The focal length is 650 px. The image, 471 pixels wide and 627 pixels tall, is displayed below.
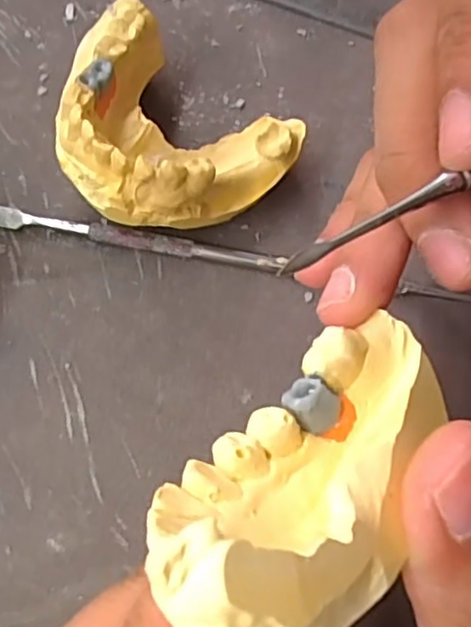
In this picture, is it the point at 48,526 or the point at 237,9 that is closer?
the point at 48,526

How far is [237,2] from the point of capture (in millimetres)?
227

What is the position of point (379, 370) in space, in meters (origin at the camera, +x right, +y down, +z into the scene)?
(0.025, 0.010, 0.113)

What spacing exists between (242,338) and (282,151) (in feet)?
0.18

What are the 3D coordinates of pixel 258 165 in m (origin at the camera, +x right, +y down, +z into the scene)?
(0.007, -0.043, 0.186)

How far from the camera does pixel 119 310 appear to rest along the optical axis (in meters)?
0.18

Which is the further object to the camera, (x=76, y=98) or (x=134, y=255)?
(x=134, y=255)

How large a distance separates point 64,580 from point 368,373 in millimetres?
96

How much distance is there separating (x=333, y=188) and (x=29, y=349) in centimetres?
10.4

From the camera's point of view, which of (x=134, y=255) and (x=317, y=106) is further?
(x=317, y=106)

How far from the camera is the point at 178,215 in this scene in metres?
0.18

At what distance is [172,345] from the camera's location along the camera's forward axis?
183 millimetres

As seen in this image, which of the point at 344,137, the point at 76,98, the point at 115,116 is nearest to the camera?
the point at 76,98

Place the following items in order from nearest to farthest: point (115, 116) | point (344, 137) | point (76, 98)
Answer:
point (76, 98)
point (115, 116)
point (344, 137)

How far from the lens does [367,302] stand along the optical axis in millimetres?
115

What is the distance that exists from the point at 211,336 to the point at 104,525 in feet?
0.18

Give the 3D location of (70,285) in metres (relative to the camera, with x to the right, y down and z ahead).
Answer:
(-0.048, -0.009, 0.187)

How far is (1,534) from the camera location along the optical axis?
0.535ft

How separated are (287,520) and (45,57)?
0.598ft

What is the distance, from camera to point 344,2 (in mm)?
226

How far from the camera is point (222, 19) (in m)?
0.23

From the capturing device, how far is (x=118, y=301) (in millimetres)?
186

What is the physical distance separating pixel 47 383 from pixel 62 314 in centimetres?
2.0
